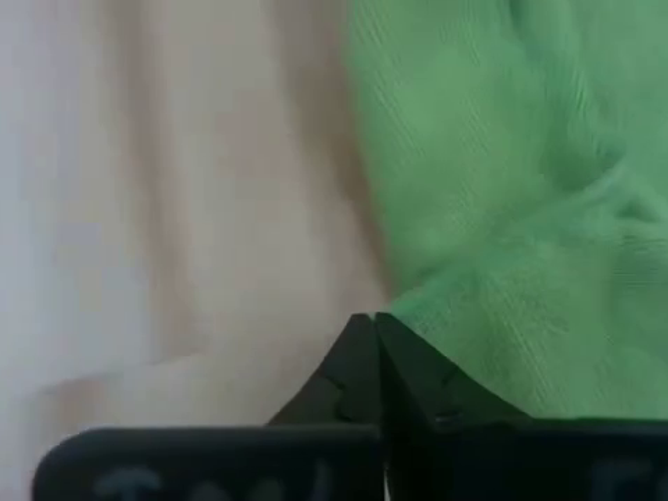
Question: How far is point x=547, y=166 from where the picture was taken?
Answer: 154 millimeters.

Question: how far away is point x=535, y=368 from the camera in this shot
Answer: 136 millimeters.

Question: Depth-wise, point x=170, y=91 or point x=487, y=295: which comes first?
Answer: Point x=487, y=295.

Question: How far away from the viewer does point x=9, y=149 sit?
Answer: 154 millimeters.

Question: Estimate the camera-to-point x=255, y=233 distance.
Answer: 149 millimeters.

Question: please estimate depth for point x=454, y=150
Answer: 146 millimeters.

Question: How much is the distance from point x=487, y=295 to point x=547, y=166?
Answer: 52 millimeters.

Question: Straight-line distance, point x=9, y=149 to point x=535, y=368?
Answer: 189 millimeters.

